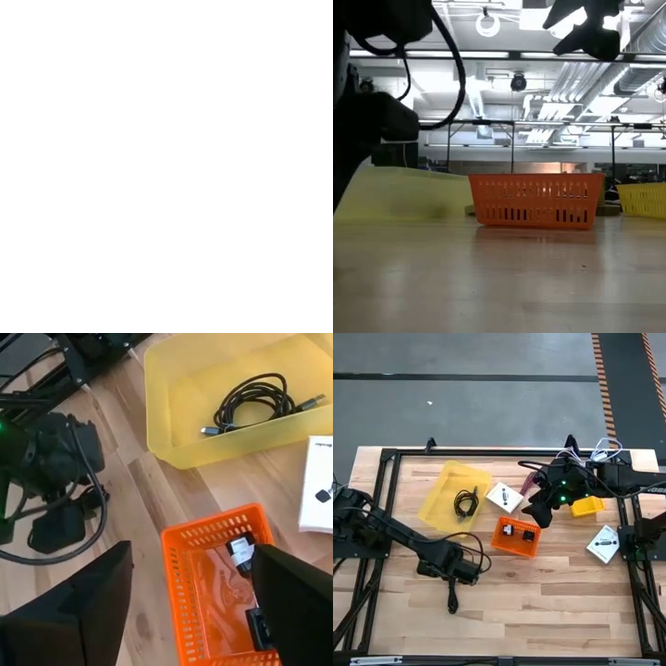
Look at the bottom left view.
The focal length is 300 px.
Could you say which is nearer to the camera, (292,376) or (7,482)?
(7,482)

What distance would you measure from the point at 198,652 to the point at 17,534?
13.97 inches

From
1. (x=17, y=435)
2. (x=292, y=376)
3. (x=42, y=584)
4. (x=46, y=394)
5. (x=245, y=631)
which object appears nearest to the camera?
(x=17, y=435)

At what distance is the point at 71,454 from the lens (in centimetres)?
31.0

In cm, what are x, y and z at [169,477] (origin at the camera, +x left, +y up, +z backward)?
(-0.4, 3.0, -41.9)

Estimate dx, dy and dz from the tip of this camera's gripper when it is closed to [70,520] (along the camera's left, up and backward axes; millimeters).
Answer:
(110, -2, -202)

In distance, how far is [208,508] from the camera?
376 mm

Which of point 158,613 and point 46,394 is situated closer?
point 158,613

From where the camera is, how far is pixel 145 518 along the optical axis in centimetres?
41.1

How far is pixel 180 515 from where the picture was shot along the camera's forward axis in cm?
39.1

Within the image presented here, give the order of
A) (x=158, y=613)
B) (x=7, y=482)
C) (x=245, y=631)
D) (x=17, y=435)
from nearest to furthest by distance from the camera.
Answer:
(x=7, y=482), (x=17, y=435), (x=245, y=631), (x=158, y=613)

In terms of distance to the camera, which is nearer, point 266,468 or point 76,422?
point 76,422

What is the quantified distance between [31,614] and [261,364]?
44.5 cm

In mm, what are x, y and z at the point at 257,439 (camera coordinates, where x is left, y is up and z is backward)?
(-106, 69, -350)

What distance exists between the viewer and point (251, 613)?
0.979 ft

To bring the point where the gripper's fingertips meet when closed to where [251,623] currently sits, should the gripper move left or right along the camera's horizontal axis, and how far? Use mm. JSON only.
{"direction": "right", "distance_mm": 74}

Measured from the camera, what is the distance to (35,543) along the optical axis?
0.322 metres

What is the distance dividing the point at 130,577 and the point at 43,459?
0.237 metres

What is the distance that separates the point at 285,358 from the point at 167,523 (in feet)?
0.889

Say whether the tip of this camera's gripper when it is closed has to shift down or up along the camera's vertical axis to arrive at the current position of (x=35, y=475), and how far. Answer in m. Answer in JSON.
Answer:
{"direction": "up", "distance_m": 0.043}

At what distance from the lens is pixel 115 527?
42.6cm

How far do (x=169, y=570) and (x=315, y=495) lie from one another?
168mm

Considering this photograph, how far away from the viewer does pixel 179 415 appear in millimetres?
449

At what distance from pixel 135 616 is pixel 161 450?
0.204 m

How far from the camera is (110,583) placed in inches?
3.02

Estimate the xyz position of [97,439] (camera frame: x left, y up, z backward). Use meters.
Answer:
(0.075, 0.064, -0.326)

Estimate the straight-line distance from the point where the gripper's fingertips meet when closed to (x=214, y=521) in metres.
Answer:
0.213
